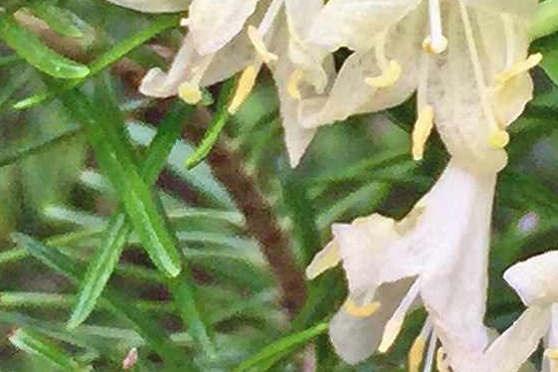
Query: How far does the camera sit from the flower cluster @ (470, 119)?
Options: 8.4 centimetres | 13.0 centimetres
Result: 8.4 centimetres
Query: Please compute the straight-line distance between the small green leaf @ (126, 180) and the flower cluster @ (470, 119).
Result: 1.8 centimetres
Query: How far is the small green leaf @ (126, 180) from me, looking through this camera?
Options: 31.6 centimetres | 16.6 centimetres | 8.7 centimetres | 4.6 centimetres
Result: 8.7 centimetres
